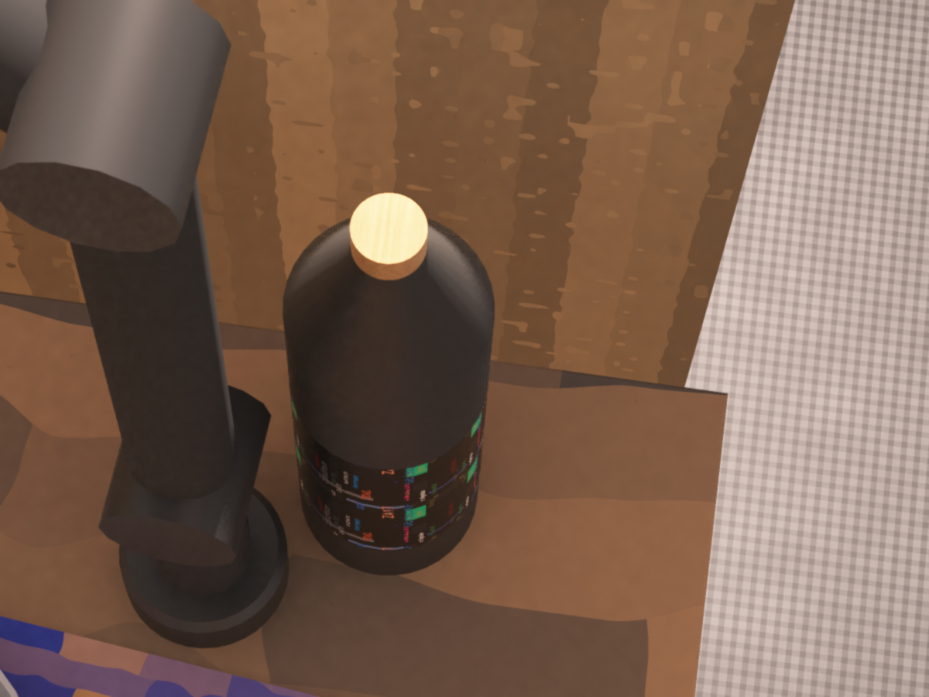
Determine whether the bottle located at [389, 385] is located at a distance greater than 7ft from the camera.
Answer:
no
From where this photo was taken, how far away is pixel [336, 484] in feet? A rough figure will do.
Answer:
roughly 4ft
Estimate how far from the lens pixel [53, 350] is. I need it in feet. A rough figure will do.
Answer:
roughly 4ft
When you look at this picture and think about how far things are from the camera, which would you say is nearer, pixel [769, 584] or pixel [570, 332]?
Answer:
pixel [570, 332]
Next: pixel [376, 236] or pixel [11, 696], which is closer to the camera?
Answer:
pixel [376, 236]
Depth reading at pixel [371, 561] in feet? A rough figure will do.
Answer:
roughly 4ft
How far off is pixel [11, 696] from pixel [570, 332] in feet? A rough figure will do.
Answer:
roughly 2ft
